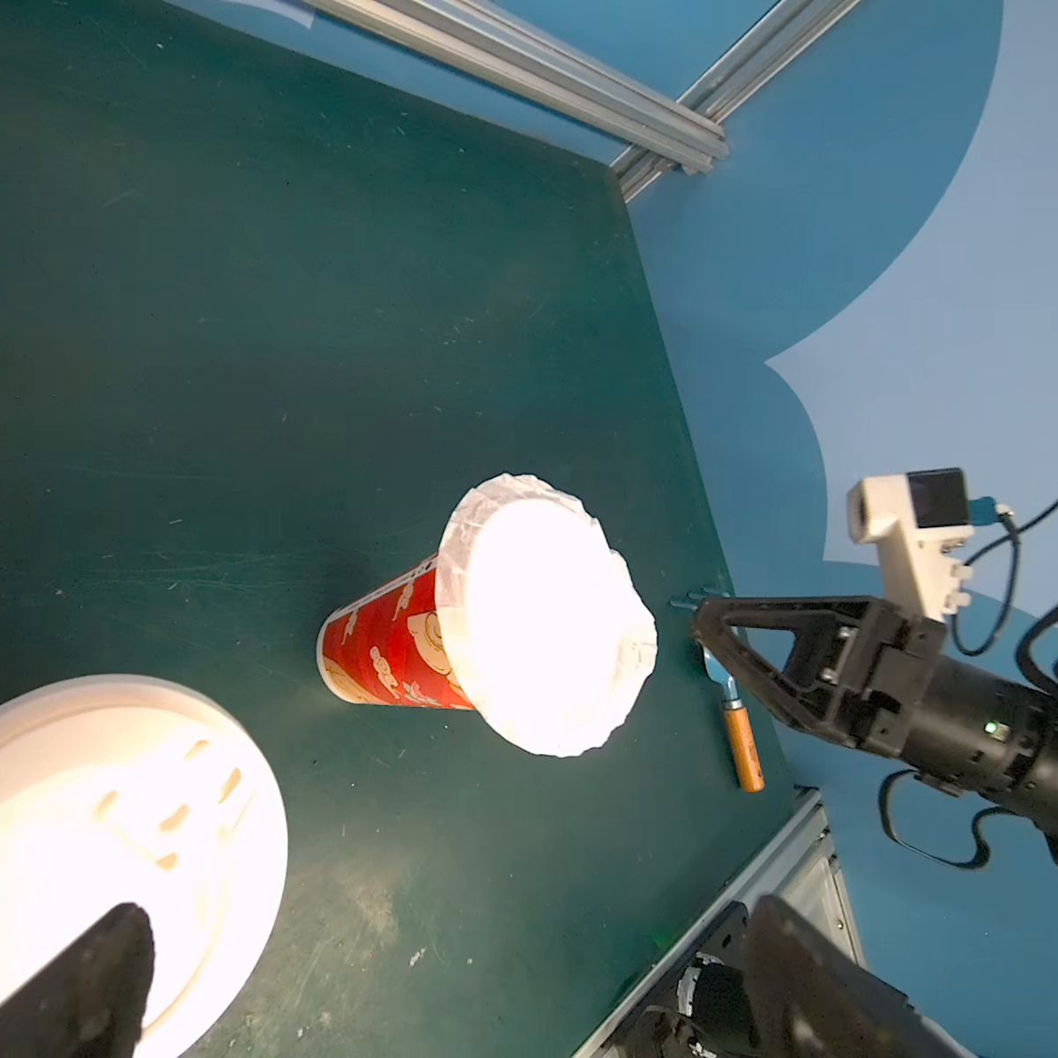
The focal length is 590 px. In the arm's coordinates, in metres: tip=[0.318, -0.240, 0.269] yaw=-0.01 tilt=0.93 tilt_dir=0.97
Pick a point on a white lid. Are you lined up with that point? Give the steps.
White lid: pixel (71, 851)
Where the gripper would land if lowered vertically: (271, 842)
Offset right in the picture ≈ -0.046 m
Offset up in the picture ≈ 0.003 m
Picture right, in the arm's axes = (cos(yaw), sin(yaw)) = (cos(-0.01), sin(-0.01)) = (1.000, -0.010)
Picture up, in the arm's axes = (-sin(yaw), cos(yaw)) = (0.010, 1.000)
Move = offset right * picture right + offset up * picture up = -0.046 * (1.000, -0.010) + 0.003 * (0.010, 1.000) = (-0.046, 0.003) m
Goal = tip + move = (0.318, -0.240) + (-0.046, 0.003) = (0.272, -0.237) m
Distance to move = sqrt((-0.046)^2 + 0.003^2) = 0.046 m
Lined up (within 0.02 m)? 0.046 >= 0.02, so no
